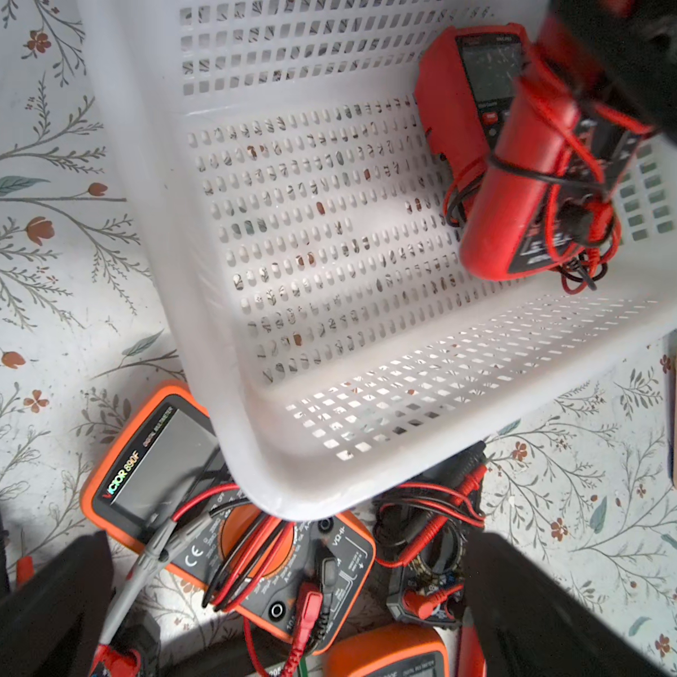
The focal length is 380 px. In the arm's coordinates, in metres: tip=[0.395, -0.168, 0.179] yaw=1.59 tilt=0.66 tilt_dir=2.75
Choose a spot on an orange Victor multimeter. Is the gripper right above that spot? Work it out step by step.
Orange Victor multimeter: at (161, 464)
Going straight down, the gripper lands at: (238, 493)
Offset right in the picture ≈ -0.030 m
Offset up in the picture ≈ 0.002 m
Picture right, in the arm's axes = (cos(yaw), sin(yaw)) = (cos(1.59), sin(1.59)) = (-0.019, 1.000)
Picture up, in the arm's axes = (-sin(yaw), cos(yaw)) = (-1.000, -0.019)
Move = offset right × picture right + offset up × picture up = -0.030 × (-0.019, 1.000) + 0.002 × (-1.000, -0.019) = (-0.001, -0.030) m
Goal = tip + move = (0.395, -0.168) + (-0.001, -0.030) = (0.394, -0.198) m
Length of the move = √((-0.001)² + (-0.030)²) = 0.030 m
Lined up (within 0.02 m)? 0.030 ≥ 0.02, so no
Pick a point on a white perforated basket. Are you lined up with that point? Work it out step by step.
White perforated basket: at (360, 358)
Going straight down, the gripper lands at: (238, 493)
Offset right in the picture ≈ 0.106 m
Offset up in the picture ≈ 0.060 m
Picture right, in the arm's axes = (cos(yaw), sin(yaw)) = (cos(1.59), sin(1.59)) = (-0.019, 1.000)
Picture up, in the arm's axes = (-sin(yaw), cos(yaw)) = (-1.000, -0.019)
Move = offset right × picture right + offset up × picture up = 0.106 × (-0.019, 1.000) + 0.060 × (-1.000, -0.019) = (-0.062, 0.105) m
Goal = tip + move = (0.395, -0.168) + (-0.062, 0.105) = (0.333, -0.063) m
Length of the move = √((-0.062)² + 0.105²) = 0.122 m
Lined up (within 0.02 m)? 0.122 ≥ 0.02, so no
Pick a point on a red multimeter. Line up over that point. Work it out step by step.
Red multimeter: at (473, 62)
Going straight down, the gripper lands at: (238, 493)
Offset right in the picture ≈ 0.168 m
Offset up in the picture ≈ 0.250 m
Picture right, in the arm's axes = (cos(yaw), sin(yaw)) = (cos(1.59), sin(1.59)) = (-0.019, 1.000)
Picture up, in the arm's axes = (-sin(yaw), cos(yaw)) = (-1.000, -0.019)
Move = offset right × picture right + offset up × picture up = 0.168 × (-0.019, 1.000) + 0.250 × (-1.000, -0.019) = (-0.253, 0.163) m
Goal = tip + move = (0.395, -0.168) + (-0.253, 0.163) = (0.142, -0.005) m
Length of the move = √((-0.253)² + 0.163²) = 0.301 m
Lined up to begin with (within 0.02 m)? 0.301 ≥ 0.02, so no
